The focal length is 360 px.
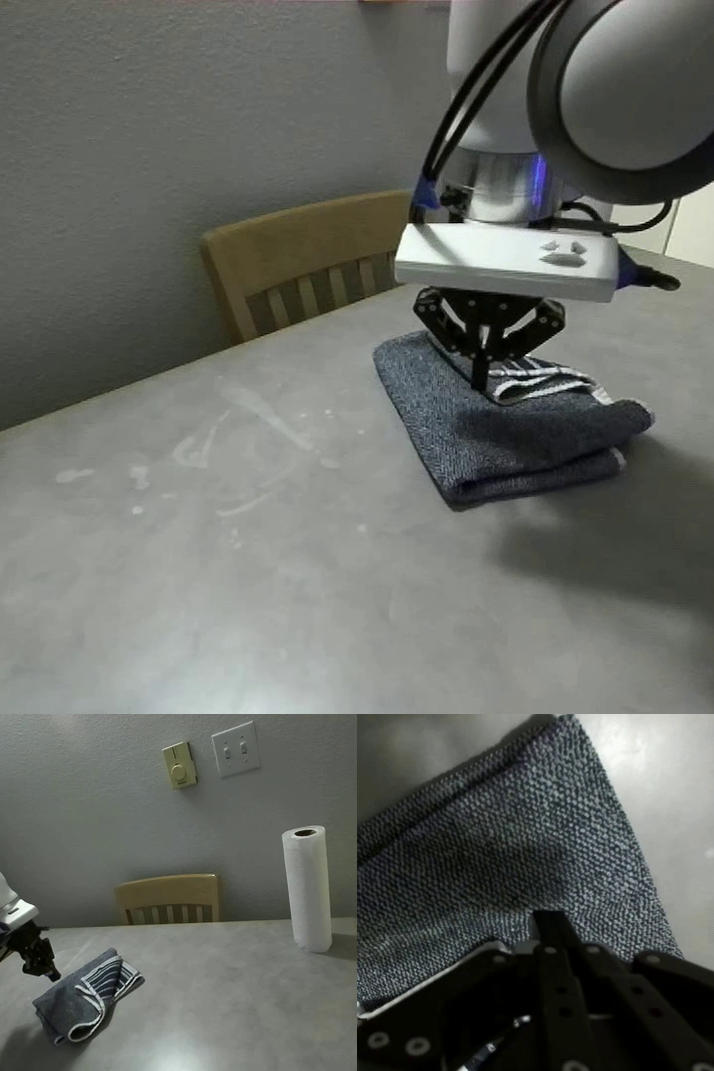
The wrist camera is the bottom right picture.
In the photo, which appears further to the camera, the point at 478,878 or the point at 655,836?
the point at 655,836

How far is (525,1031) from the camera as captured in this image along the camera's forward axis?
92mm

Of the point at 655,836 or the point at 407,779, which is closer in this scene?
the point at 407,779

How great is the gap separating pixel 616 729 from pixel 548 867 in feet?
0.281

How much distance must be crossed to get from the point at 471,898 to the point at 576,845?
6.7cm

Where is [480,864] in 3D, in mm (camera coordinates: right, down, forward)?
(-32, -16, 209)

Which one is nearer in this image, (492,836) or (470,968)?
(470,968)

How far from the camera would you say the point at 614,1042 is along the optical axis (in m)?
0.091

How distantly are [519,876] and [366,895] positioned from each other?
0.292ft

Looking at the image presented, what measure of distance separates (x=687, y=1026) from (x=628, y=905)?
141 mm

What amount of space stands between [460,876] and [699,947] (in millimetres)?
190

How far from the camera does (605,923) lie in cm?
22.9

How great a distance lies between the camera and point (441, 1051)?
0.085 m

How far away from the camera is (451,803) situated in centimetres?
19.8

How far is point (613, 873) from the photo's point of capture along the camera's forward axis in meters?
0.214

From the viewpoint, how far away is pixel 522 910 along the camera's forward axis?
0.712ft

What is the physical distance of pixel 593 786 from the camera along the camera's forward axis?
197 mm

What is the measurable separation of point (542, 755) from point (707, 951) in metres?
0.199

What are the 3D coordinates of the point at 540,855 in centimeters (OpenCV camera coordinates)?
(0.3, -2.1, 21.1)

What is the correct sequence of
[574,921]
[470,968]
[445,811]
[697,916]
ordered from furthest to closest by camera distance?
[697,916]
[574,921]
[445,811]
[470,968]

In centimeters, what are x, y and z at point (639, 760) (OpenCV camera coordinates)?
(5.9, -7.7, 22.2)

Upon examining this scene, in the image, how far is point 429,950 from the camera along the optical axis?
230mm

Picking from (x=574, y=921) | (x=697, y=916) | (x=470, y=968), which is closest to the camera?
(x=470, y=968)
